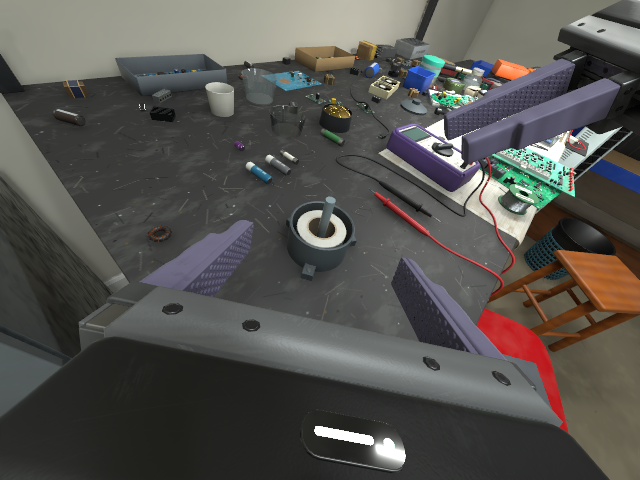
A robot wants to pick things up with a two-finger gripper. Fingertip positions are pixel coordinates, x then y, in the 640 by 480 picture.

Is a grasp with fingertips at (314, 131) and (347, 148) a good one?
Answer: Yes

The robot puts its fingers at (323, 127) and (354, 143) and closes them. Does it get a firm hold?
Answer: No

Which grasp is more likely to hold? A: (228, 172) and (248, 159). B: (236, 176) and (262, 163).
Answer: B

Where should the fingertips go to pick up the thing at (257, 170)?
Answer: [[249, 182], [266, 168]]

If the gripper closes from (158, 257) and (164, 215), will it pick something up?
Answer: Yes

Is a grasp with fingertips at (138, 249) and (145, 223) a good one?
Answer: No

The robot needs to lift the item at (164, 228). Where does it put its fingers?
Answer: [[150, 250], [168, 220]]

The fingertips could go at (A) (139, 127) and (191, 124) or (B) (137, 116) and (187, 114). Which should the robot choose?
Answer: B

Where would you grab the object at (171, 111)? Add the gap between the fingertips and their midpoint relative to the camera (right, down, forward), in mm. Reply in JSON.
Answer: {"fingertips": [[143, 123], [180, 109]], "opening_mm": 81, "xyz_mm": [-290, -229, 456]}

